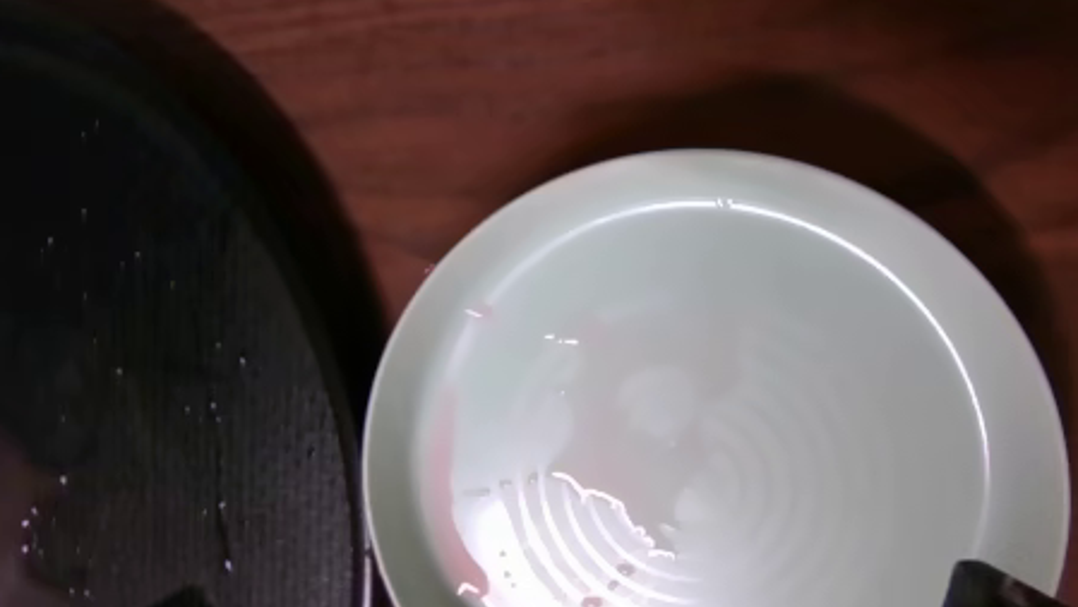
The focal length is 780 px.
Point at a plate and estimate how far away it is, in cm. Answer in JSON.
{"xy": [714, 454], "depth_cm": 22.7}
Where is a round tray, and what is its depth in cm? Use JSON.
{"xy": [42, 406], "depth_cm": 29.3}
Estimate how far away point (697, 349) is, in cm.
22.3
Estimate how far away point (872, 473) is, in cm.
21.7
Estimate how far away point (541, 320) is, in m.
0.229
